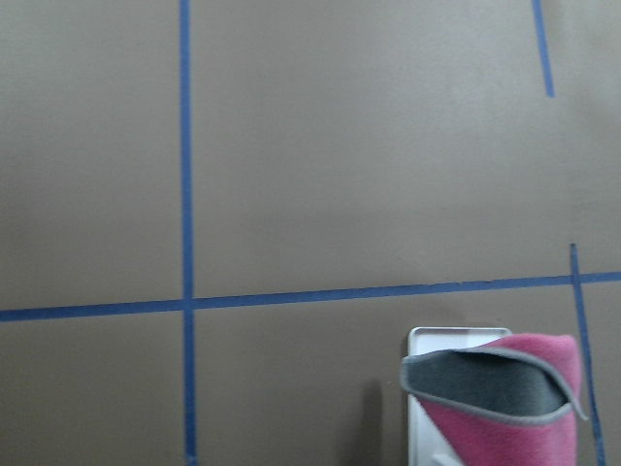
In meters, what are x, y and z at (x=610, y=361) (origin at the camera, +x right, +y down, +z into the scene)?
(0.316, 0.133, 0.473)

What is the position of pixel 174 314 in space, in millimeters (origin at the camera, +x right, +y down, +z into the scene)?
(-124, 71, 410)

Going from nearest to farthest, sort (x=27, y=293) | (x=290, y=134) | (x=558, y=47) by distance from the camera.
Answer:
(x=27, y=293) < (x=290, y=134) < (x=558, y=47)

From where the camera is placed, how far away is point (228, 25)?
0.463 meters

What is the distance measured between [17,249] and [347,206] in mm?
304

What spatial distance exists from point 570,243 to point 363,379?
270 millimetres

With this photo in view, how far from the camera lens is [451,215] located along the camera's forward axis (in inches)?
18.52

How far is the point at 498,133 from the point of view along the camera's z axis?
49.4 cm

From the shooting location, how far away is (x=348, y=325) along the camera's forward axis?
0.435m

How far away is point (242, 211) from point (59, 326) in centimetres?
18.9

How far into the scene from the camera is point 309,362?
42.3 centimetres

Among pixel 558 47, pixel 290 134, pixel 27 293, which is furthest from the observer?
pixel 558 47

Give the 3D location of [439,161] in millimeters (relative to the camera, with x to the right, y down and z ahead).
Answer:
(136, -78, 478)

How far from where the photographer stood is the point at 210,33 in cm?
45.9

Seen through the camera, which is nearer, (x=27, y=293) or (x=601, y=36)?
(x=27, y=293)

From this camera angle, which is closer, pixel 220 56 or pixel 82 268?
pixel 82 268

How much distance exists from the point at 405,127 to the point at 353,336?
22.3 centimetres

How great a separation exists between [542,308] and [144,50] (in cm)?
48.2

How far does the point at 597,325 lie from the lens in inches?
18.79

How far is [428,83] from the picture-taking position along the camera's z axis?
0.490 m

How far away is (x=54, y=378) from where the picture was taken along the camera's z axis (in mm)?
386

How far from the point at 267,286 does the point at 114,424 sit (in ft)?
0.576

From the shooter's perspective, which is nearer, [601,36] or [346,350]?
[346,350]
